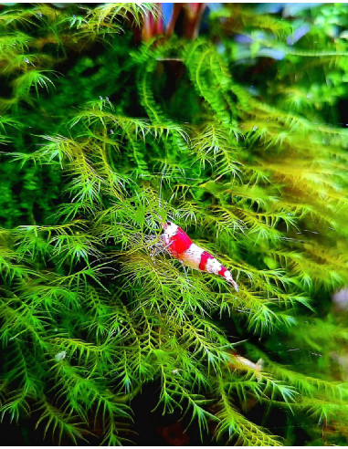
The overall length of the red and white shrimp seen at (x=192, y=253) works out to 0.020m.
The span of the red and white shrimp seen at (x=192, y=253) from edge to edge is 0.005m.
